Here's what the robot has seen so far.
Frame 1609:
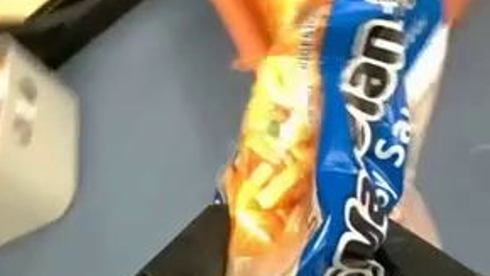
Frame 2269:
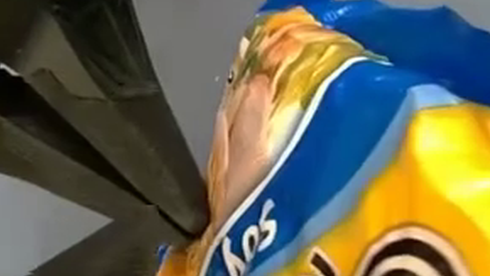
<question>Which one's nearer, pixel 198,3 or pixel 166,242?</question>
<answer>pixel 166,242</answer>
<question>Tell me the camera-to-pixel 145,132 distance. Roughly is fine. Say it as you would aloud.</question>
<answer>thirteen centimetres</answer>
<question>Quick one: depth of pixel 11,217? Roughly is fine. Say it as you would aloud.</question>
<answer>twenty-four centimetres</answer>
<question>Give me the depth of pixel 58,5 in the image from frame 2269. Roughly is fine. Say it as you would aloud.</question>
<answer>thirteen centimetres</answer>
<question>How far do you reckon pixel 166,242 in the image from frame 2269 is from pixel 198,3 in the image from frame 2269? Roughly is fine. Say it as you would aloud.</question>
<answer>eleven centimetres</answer>
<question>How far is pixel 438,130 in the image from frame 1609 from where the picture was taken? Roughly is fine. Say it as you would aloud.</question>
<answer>twenty-nine centimetres</answer>
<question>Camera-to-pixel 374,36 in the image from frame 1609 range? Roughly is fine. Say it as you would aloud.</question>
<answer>ten centimetres</answer>
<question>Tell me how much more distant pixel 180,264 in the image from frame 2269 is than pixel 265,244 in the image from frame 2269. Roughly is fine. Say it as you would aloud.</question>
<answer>three centimetres</answer>
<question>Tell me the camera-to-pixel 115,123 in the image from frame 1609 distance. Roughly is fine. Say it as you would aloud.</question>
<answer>forty-three centimetres</answer>
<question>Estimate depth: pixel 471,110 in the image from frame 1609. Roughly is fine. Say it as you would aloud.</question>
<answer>twenty-eight centimetres</answer>
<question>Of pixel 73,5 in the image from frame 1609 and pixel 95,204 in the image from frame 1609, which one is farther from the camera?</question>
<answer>pixel 73,5 in the image from frame 1609</answer>
